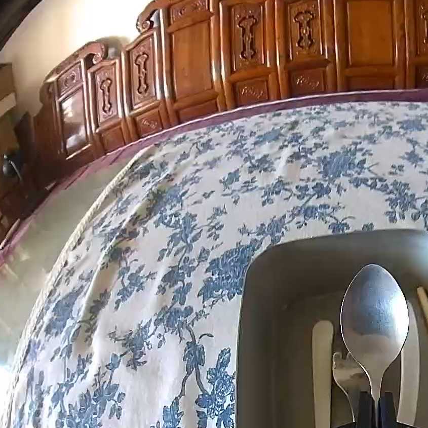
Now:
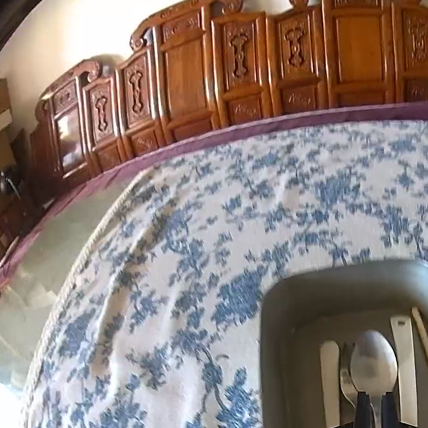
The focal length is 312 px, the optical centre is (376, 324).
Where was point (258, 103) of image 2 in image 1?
[265, 85]
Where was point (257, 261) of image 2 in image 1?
[251, 234]
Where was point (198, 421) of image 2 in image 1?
[176, 406]
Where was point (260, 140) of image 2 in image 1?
[264, 118]
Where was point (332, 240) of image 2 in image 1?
[332, 214]
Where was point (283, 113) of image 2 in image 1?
[290, 95]
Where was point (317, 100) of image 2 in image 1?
[325, 83]
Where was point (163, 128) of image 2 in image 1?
[168, 109]
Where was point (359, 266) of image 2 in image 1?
[360, 235]
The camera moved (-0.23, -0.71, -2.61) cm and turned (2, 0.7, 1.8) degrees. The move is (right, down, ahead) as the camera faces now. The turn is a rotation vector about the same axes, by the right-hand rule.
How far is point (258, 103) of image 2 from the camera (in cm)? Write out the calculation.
Match in image 1: (265, 85)
Lens distortion: too large to triangulate
Depth by eye ~ 92.6 cm
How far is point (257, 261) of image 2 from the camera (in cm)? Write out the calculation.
Match in image 1: (251, 234)
Lens distortion: too large to triangulate
Depth by eye ~ 29.3 cm
